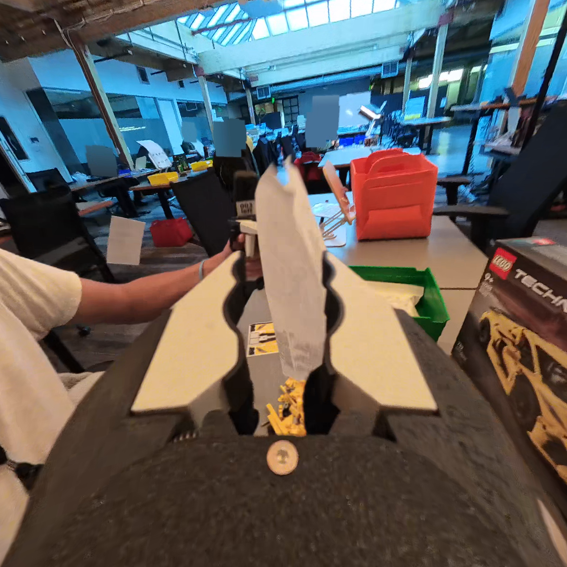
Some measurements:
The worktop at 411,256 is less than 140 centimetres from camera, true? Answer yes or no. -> yes
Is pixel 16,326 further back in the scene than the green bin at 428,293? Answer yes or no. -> no
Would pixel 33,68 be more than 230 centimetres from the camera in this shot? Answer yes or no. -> yes
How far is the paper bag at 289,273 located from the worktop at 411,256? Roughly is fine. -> 34 inches
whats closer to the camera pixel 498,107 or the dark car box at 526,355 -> the dark car box at 526,355
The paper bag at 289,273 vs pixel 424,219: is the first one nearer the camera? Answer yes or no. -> yes
